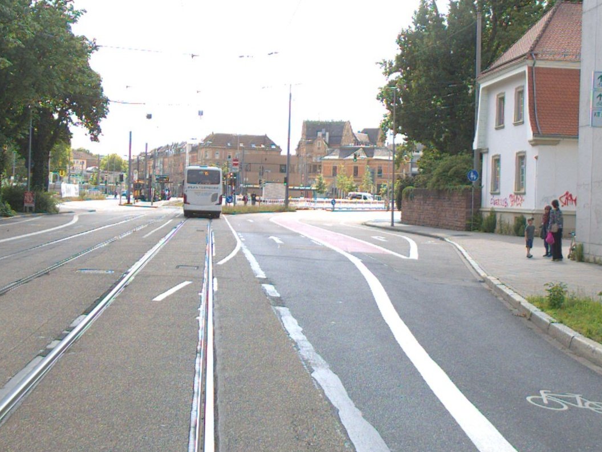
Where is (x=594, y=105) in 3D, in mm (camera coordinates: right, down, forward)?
(4045, -1579, 12762)

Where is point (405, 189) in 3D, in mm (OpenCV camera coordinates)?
(7506, -2465, 66219)

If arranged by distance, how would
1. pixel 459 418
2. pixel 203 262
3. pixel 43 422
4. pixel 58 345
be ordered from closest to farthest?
pixel 43 422 < pixel 459 418 < pixel 58 345 < pixel 203 262

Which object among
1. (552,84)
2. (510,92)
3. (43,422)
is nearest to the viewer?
(43,422)

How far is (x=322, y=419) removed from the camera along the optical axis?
6.56 meters

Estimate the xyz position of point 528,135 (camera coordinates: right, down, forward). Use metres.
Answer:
(10.46, -3.97, 42.46)

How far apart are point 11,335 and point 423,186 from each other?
2072 inches

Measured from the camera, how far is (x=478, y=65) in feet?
175

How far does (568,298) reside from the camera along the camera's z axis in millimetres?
15179

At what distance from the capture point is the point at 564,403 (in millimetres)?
7771

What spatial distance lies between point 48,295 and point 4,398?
6508mm

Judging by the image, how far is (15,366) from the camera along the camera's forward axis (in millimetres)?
8103

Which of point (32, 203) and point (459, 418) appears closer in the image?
point (459, 418)

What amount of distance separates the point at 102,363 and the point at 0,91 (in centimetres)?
4169

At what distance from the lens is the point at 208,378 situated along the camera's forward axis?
8.06 m

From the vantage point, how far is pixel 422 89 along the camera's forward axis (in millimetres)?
64734

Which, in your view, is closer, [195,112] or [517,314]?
[517,314]

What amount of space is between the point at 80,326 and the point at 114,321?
50cm

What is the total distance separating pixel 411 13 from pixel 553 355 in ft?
189

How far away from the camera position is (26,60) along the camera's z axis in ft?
147

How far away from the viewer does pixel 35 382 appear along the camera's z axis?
24.6 ft

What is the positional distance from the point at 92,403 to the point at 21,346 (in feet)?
8.39

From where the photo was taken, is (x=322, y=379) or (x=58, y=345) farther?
(x=58, y=345)
